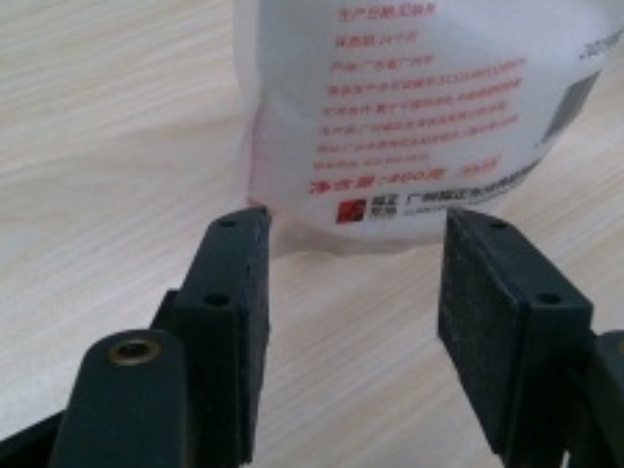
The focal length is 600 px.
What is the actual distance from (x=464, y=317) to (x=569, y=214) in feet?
0.432

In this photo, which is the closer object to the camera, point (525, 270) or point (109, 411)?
point (109, 411)

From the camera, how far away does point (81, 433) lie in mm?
60

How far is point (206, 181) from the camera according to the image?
0.201m

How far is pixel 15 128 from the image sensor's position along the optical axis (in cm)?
20.7

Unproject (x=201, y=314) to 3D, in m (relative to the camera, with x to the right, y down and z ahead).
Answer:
(-0.014, 0.011, 0.078)

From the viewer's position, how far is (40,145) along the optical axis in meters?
0.203

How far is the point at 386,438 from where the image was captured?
15.2cm

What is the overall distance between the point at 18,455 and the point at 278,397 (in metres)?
0.093

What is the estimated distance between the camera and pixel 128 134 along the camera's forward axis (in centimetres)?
21.1

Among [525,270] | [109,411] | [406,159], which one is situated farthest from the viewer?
[406,159]

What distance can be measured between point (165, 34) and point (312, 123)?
13.9 cm

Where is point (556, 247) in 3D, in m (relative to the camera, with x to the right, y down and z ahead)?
(0.082, 0.005, 0.202)

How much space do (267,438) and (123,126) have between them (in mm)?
124

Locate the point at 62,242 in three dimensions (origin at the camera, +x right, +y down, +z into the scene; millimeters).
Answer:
(-74, 3, 179)

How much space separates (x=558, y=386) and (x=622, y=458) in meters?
0.017

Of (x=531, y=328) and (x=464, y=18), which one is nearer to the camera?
(x=531, y=328)

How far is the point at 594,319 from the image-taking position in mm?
184

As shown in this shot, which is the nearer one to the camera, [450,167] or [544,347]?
[544,347]

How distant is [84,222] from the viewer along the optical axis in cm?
18.5

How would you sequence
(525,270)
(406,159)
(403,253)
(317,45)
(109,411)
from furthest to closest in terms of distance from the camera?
(403,253)
(406,159)
(317,45)
(525,270)
(109,411)

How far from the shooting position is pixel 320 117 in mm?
138

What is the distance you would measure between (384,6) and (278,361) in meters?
0.093
